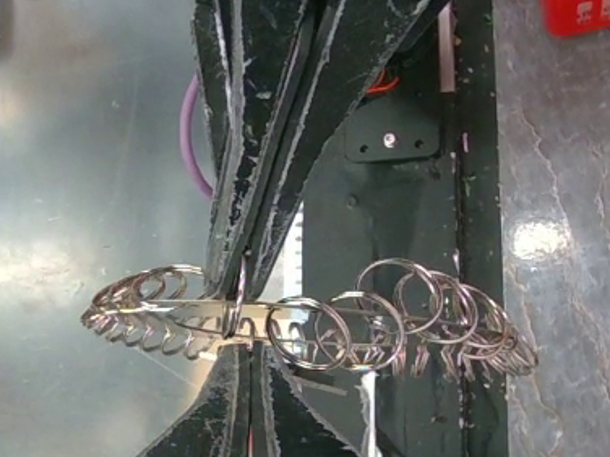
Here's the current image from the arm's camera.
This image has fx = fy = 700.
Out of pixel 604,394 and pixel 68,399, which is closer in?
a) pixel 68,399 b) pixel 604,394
b)
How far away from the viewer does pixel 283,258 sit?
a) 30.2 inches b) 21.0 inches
b)
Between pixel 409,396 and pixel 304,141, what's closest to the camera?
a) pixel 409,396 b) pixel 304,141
b)
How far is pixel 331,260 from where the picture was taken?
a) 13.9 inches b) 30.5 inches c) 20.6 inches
c)
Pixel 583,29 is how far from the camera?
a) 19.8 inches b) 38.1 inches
a)
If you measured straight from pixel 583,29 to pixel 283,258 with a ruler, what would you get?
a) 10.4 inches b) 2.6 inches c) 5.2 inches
a)
